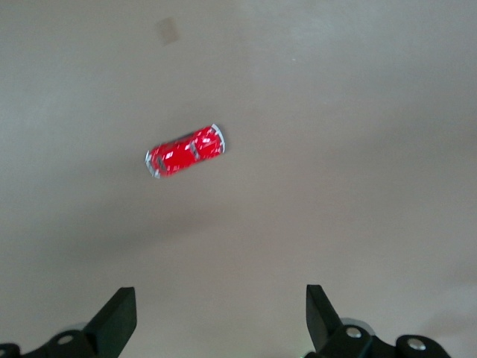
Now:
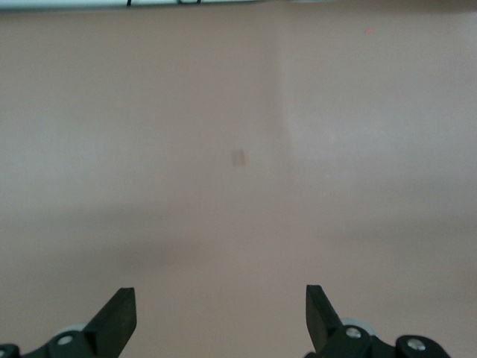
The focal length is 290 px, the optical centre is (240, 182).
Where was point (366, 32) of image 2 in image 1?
out of view
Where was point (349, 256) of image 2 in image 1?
[336, 134]
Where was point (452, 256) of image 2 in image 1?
[462, 108]
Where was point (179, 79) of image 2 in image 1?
out of view
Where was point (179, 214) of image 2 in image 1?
[113, 125]
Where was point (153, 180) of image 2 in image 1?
[63, 86]
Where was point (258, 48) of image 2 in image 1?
out of view
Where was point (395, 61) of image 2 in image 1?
out of view
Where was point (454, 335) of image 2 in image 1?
[463, 198]
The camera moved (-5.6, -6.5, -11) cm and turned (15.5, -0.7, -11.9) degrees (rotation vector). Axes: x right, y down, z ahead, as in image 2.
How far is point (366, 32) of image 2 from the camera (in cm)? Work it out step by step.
Same point in image 1: out of view, so can't triangulate
Estimated depth ≈ 53.9 cm
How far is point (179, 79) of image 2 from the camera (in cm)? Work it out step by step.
Same point in image 1: out of view, so can't triangulate
Estimated depth ≈ 53.0 cm
